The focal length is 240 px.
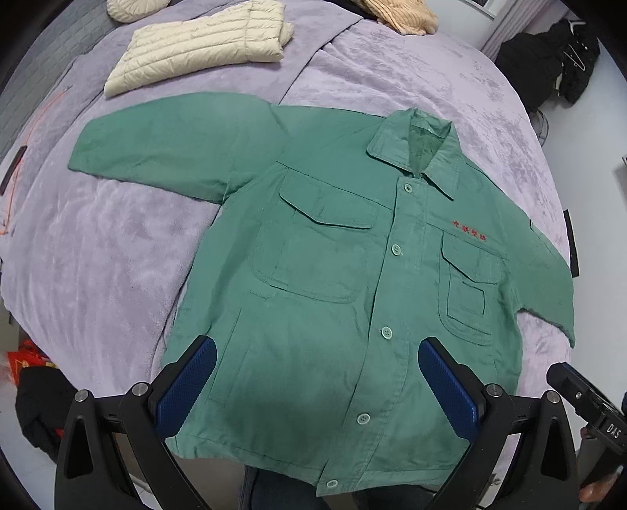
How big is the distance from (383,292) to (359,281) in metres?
0.033

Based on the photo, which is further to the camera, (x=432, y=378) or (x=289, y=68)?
(x=289, y=68)

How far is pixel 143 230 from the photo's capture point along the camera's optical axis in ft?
0.850

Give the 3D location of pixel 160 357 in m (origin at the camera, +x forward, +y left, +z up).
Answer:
(0.227, 0.179, -0.107)

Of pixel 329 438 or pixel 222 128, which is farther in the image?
pixel 222 128

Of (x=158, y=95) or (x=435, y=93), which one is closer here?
(x=158, y=95)

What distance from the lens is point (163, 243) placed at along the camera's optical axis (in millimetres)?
264

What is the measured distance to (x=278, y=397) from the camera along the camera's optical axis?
22.3 cm

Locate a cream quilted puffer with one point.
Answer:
(195, 47)

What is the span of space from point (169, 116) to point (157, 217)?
19.3 centimetres

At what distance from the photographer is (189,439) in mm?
192

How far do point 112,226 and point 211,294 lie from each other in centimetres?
19.5

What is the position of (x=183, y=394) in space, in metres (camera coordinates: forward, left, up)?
(0.075, 0.051, -0.051)

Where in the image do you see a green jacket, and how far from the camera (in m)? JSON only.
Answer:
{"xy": [333, 274], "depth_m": 0.279}

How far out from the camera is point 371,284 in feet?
0.927

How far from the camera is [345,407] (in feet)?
0.739

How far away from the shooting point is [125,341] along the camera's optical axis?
0.715 ft

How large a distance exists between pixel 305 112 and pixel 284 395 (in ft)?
1.346

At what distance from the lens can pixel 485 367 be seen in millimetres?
262

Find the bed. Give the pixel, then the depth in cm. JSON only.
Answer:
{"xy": [117, 243], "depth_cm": 24.8}
